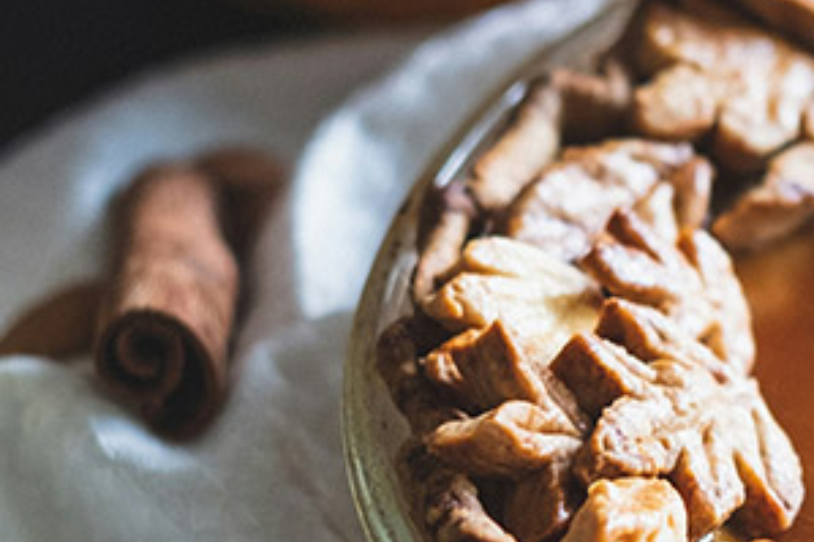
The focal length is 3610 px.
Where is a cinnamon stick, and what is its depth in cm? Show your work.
Pixel: (181, 287)
Edge pixels: (148, 423), (210, 156)
Span in pixels = √((210 - 148)² + (423 - 156)²) = 274 px
Physical span ≈ 4.4 cm
Depth = focal length · physical span / span in pixels = 3610 · 4.4 / 274 = 58.0 cm
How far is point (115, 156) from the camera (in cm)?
63.3
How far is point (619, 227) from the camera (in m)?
0.510
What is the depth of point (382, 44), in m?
0.663
